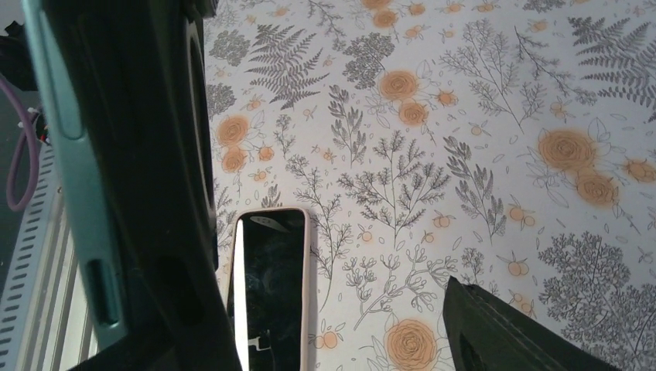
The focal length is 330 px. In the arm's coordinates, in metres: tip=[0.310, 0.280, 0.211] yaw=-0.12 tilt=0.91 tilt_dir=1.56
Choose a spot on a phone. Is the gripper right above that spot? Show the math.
Phone: at (267, 291)
Going straight down, the gripper lands at: (375, 336)
Gap right in the picture ≈ -0.093 m
Gap up in the picture ≈ 0.036 m
Picture right, in the arm's axes = (cos(yaw), sin(yaw)) = (cos(-0.12), sin(-0.12)) = (0.993, -0.120)
Picture up, in the arm's axes = (-sin(yaw), cos(yaw)) = (0.120, 0.993)
Move = gap right × picture right + gap up × picture up = -0.093 × (0.993, -0.120) + 0.036 × (0.120, 0.993) = (-0.088, 0.047) m
Target = tip + move = (0.310, 0.280) + (-0.088, 0.047) = (0.222, 0.327) m
Distance to move = √((-0.088)² + 0.047²) = 0.100 m
Lined up (within 0.02 m)? 0.100 ≥ 0.02, so no
